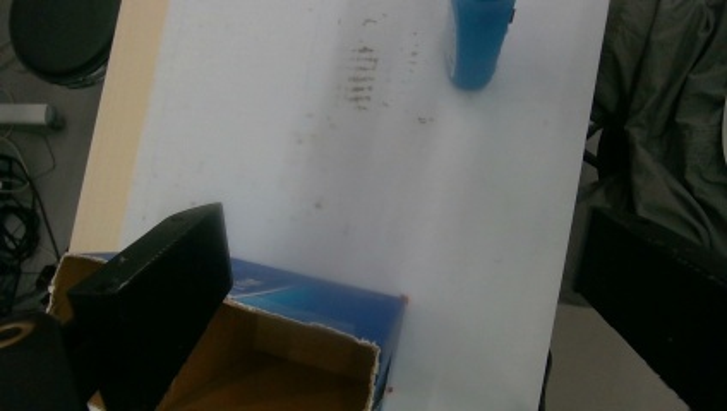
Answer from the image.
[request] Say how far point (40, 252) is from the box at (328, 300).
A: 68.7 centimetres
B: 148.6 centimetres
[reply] B
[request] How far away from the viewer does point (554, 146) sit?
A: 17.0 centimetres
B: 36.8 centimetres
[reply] B
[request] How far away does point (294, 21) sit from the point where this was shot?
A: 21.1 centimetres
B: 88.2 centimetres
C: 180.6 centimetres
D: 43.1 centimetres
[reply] D
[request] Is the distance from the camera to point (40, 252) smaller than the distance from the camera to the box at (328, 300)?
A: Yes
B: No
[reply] B
